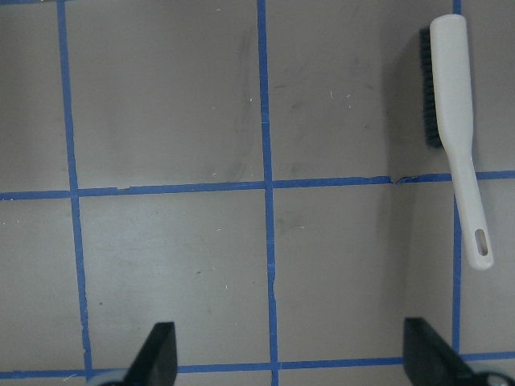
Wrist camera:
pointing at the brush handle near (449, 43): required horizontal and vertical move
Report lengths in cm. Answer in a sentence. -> The sideways and vertical offset from the gripper's axis to the brush handle near (449, 43) is 19.3cm right and 19.6cm up.
